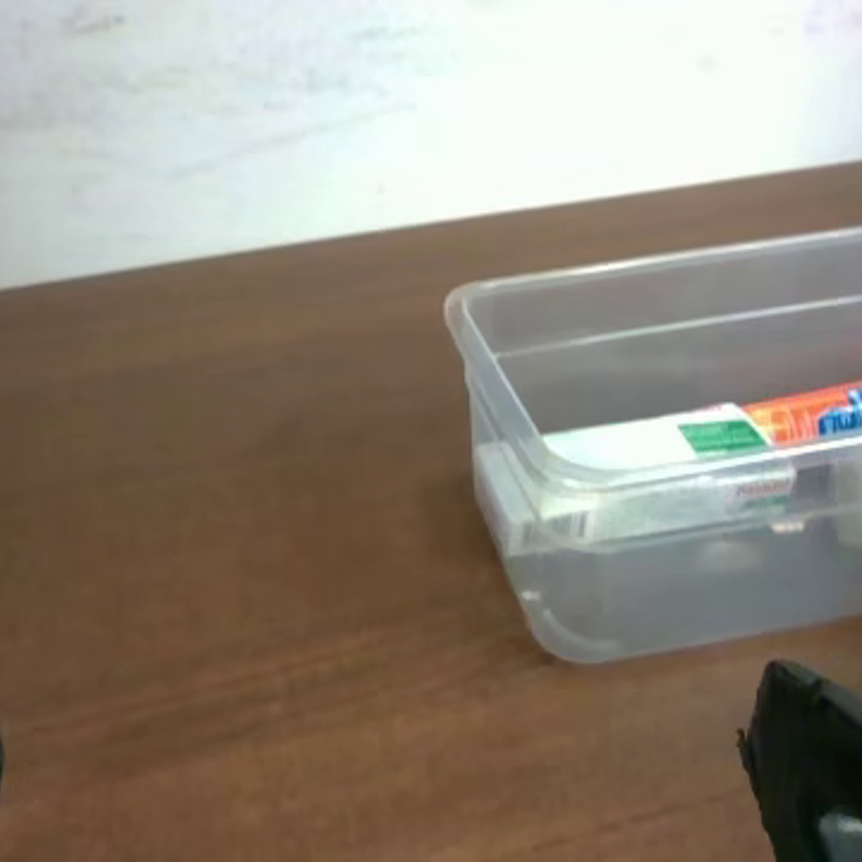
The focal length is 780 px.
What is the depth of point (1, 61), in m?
0.50
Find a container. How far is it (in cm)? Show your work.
Position in the image: (614, 343)
Opposite edges: (791, 237), (845, 614)
Span in pixels = √((845 − 791)² + (614 − 237)²) = 381 px
Physical span ≈ 15.5 cm
Depth = focal length × physical span ÷ span in pixels = 780 × 15.5 ÷ 381 = 31.7 cm
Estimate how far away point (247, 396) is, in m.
0.45
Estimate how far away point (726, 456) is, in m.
0.23
